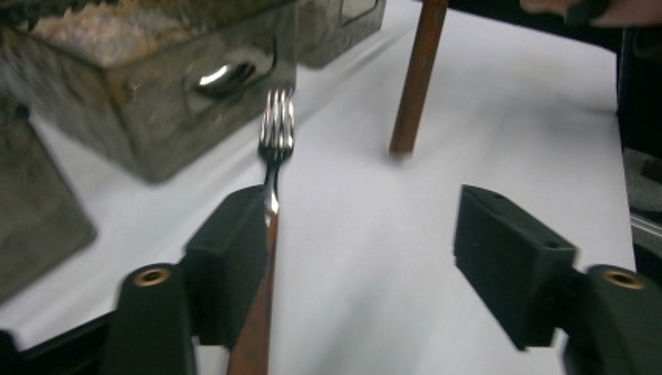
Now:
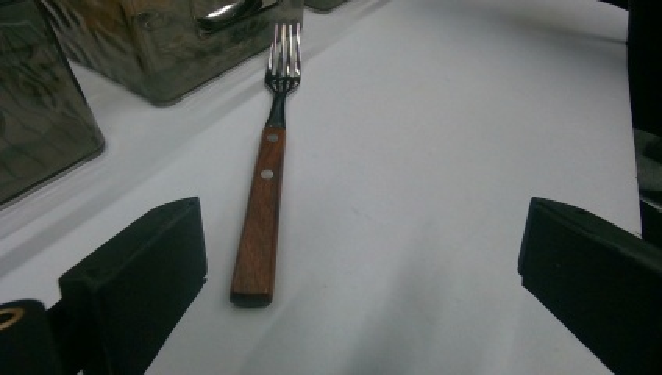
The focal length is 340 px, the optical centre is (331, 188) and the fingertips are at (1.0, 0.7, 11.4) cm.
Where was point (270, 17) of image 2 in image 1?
[264, 85]
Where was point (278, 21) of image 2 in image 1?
[272, 85]
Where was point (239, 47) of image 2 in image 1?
[233, 116]
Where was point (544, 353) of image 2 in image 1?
out of view
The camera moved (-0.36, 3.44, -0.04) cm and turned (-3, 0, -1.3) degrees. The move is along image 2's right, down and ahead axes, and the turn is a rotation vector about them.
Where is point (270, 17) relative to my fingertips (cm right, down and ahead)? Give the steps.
In image 1: (264, 85)
Lens distortion: small
With the camera's turn undone = (264, 85) rotated by (3, 0, 1.3) degrees = (265, 64)
Disparity in y = 64 - 17 = 47 px
Pixels from centre = 64 - 188 = -124 px
Depth = (focal length × move down - pixels from centre × move ahead) / disparity = (340 × 3.44 - (-124) × (-0.04)) / 47 = (1169.6 - 4.96) / 47 = 1164.64 / 47 = 24.8 cm
Right of the camera = (x - centre x) × depth / focal length = (270 - 331) × 24.8 / 340 = -4.4 cm
Down from the camera = (y - centre y) × depth / focal length = (17 - 188) × 24.8 / 340 = -12.5 cm
Offset = (right, down, depth) - fingertips = (-4.4, -12.5, 24.8) - (1.0, 0.7, 11.4) = (-5.4, -13.2, 13.4) cm
Between the fingers? no
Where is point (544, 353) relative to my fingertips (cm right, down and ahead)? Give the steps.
In image 1: out of view, so can't triangulate
Estimated depth ≈ 13.1 cm
Right of the camera ≈ 8.3 cm
Down from the camera ≈ 6.5 cm
Offset = (right, down, depth) - fingertips = (8.3, 6.5, 13.1) - (1.0, 0.7, 11.4) = (7.3, 5.8, 1.7) cm
Between the fingers? no
